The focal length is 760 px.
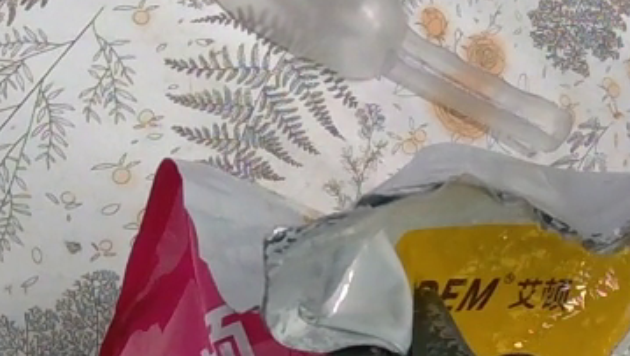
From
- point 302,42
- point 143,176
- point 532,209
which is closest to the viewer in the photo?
point 532,209

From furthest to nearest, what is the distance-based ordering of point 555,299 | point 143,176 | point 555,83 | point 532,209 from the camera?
point 555,83
point 143,176
point 555,299
point 532,209

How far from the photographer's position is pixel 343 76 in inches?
17.16

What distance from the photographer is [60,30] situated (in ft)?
1.306

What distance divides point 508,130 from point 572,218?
0.315 m

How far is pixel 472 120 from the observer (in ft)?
1.465

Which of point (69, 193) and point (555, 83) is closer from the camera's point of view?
point (69, 193)

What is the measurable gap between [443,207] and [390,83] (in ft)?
1.042

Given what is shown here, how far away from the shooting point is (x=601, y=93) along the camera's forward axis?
0.492 m

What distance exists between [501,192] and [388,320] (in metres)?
0.038

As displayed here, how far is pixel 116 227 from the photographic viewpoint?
0.374 meters

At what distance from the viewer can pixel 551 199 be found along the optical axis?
13.9 centimetres

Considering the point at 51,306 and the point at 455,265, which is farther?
the point at 51,306

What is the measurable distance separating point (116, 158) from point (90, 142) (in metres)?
0.014

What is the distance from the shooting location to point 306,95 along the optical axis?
1.400ft

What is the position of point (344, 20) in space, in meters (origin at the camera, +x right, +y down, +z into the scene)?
(0.018, -0.086, 0.420)

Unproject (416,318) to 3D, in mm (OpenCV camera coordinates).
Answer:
(17, 23, 122)

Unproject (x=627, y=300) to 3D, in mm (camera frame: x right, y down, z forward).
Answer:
(75, 29, 171)

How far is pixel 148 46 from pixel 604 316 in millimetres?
300

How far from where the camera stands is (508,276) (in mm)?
154

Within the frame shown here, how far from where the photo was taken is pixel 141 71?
15.90 inches

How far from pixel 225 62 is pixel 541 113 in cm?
18.3
